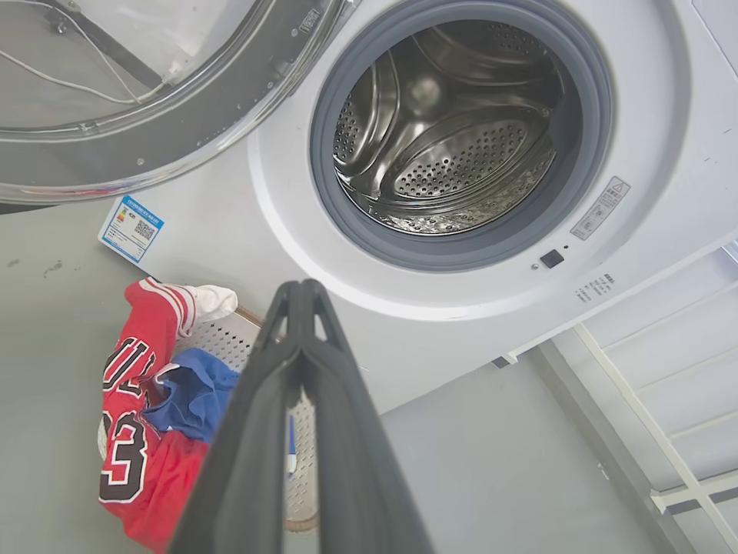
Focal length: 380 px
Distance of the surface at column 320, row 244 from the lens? 0.551 metres.
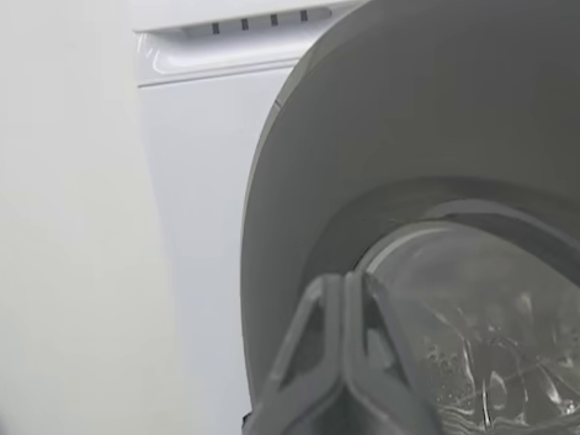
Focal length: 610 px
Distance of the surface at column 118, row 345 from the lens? 1.180 metres.
